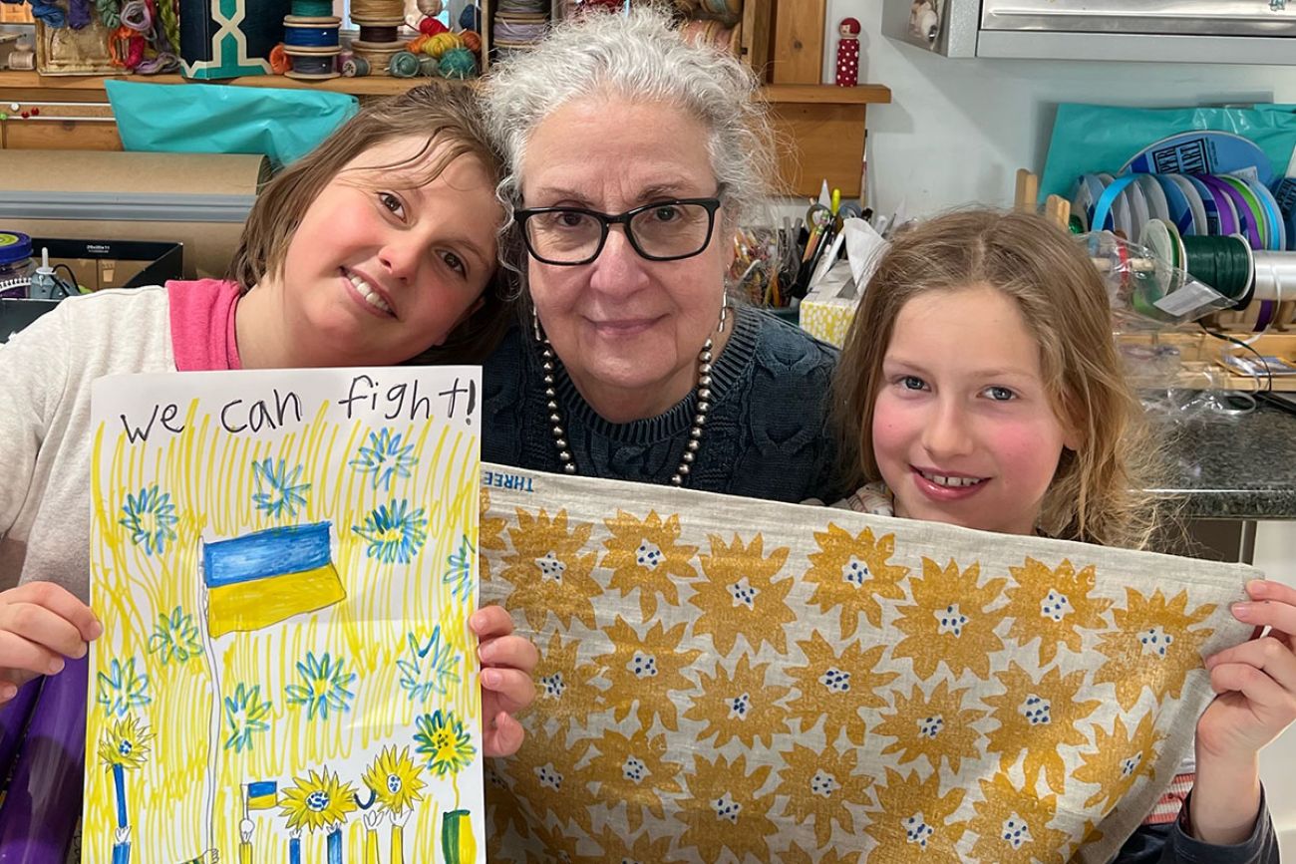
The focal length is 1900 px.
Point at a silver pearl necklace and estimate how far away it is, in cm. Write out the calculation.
Pixel: (694, 429)
Edge pixels: (545, 406), (709, 403)
Size in the image = sqrt((709 - 545)^2 + (406 - 403)^2) = 164 px
Actual size: about 12.5 cm
Distance = focal length * actual size / size in the image = 1900 * 12.5 / 164 = 144.8 cm
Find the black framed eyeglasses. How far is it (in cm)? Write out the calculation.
Pixel: (639, 225)
Edge pixels: (522, 236), (714, 225)
Size in the image = sqrt((714 - 522)^2 + (236 - 225)^2) = 192 px
Actual size: about 13.2 cm
Distance = focal length * actual size / size in the image = 1900 * 13.2 / 192 = 130.6 cm
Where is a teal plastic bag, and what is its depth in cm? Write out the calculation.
Pixel: (225, 118)
Edge pixels: (115, 116), (353, 116)
Size in the image = 353 - 115 = 238 px
Actual size: about 26.6 cm
Distance = focal length * actual size / size in the image = 1900 * 26.6 / 238 = 212.4 cm
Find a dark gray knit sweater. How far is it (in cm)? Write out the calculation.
Pixel: (651, 449)
Edge pixels: (485, 419), (824, 419)
Size in the image = 824 - 485 = 339 px
Actual size: about 26.2 cm
Distance = focal length * actual size / size in the image = 1900 * 26.2 / 339 = 146.8 cm
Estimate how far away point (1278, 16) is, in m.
1.920
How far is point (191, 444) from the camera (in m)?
1.125
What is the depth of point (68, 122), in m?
2.242
